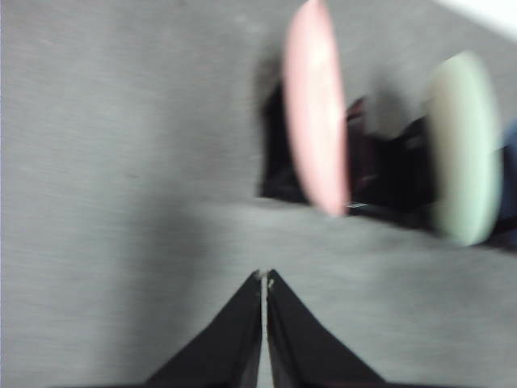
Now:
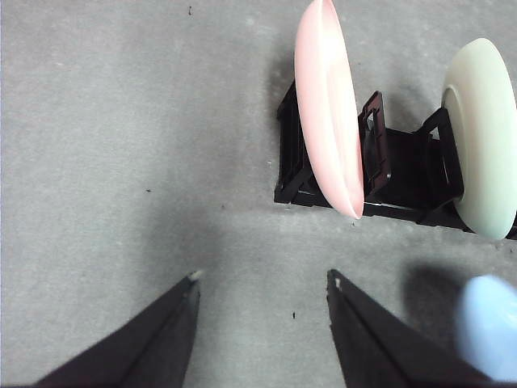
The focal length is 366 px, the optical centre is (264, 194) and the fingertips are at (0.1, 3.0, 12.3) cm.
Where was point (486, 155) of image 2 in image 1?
[459, 164]
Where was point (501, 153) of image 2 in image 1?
[472, 163]
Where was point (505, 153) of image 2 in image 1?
[476, 163]
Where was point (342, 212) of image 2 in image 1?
[323, 210]
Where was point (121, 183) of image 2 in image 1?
[105, 167]
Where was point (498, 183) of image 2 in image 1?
[469, 191]
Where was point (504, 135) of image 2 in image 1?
[477, 146]
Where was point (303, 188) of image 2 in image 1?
[285, 184]
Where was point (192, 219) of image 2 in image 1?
[173, 208]
